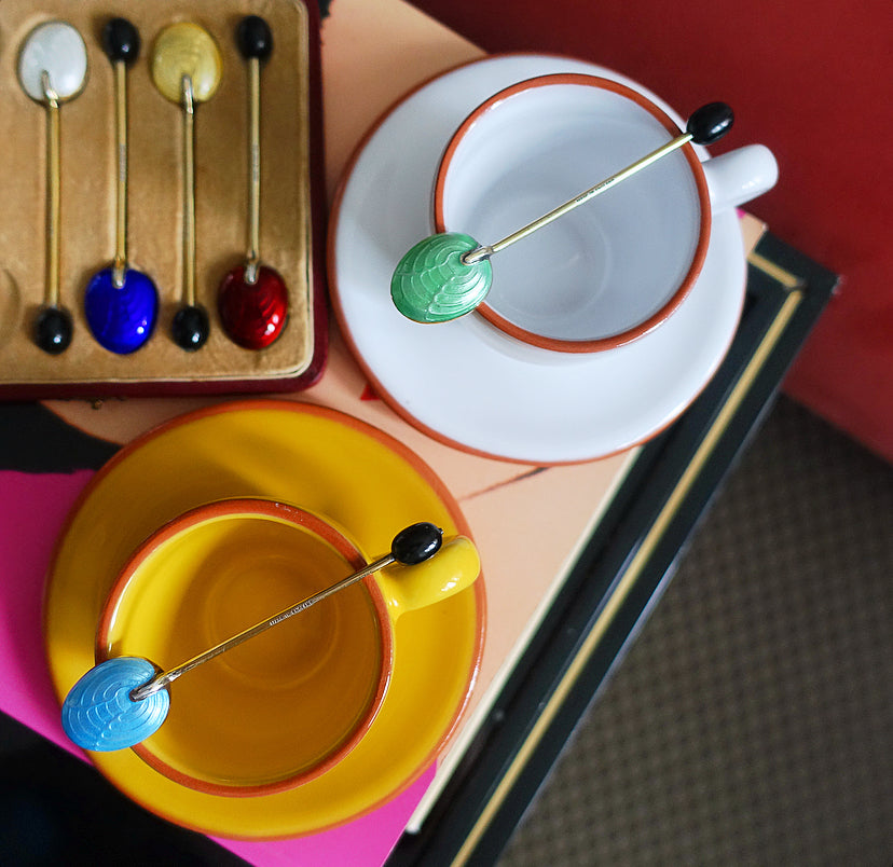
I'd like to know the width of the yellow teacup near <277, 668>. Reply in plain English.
Around 7.8 centimeters across.
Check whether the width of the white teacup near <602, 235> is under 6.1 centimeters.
No
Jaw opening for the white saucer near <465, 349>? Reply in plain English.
It measures about 11.6 centimeters.
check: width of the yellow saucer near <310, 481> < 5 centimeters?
No
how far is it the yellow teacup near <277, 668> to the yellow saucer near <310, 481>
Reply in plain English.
Roughly 5.3 centimeters.
